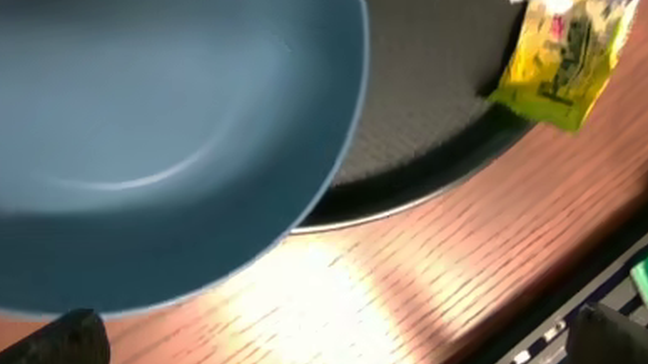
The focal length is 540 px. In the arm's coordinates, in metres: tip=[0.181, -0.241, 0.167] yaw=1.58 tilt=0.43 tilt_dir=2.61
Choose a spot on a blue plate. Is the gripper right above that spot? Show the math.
Blue plate: pixel (54, 60)
Where the gripper would land: (263, 194)
Gap right in the picture ≈ -0.086 m
Gap up in the picture ≈ 0.055 m
Picture right, in the arm's axes = (cos(yaw), sin(yaw)) = (cos(1.58), sin(1.58)) = (-0.009, 1.000)
Picture up, in the arm's axes = (-sin(yaw), cos(yaw)) = (-1.000, -0.009)
Move = gap right × picture right + gap up × picture up = -0.086 × (-0.009, 1.000) + 0.055 × (-1.000, -0.009) = (-0.054, -0.086) m
Goal = tip + move = (0.181, -0.241) + (-0.054, -0.086) = (0.127, -0.327) m
Length of the move = √((-0.054)² + (-0.086)²) = 0.102 m
Lined up (within 0.02 m)? 0.102 ≥ 0.02, so no
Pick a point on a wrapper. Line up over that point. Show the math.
Wrapper: pixel (561, 67)
Where the gripper would land: (263, 194)
Gap right in the picture ≈ 0.145 m
Gap up in the picture ≈ 0.055 m
Picture right, in the arm's axes = (cos(yaw), sin(yaw)) = (cos(1.58), sin(1.58)) = (-0.009, 1.000)
Picture up, in the arm's axes = (-sin(yaw), cos(yaw)) = (-1.000, -0.009)
Move = gap right × picture right + gap up × picture up = 0.145 × (-0.009, 1.000) + 0.055 × (-1.000, -0.009) = (-0.056, 0.145) m
Goal = tip + move = (0.181, -0.241) + (-0.056, 0.145) = (0.125, -0.096) m
Length of the move = √((-0.056)² + 0.145²) = 0.155 m
Lined up before moving (within 0.02 m)? 0.155 ≥ 0.02, so no
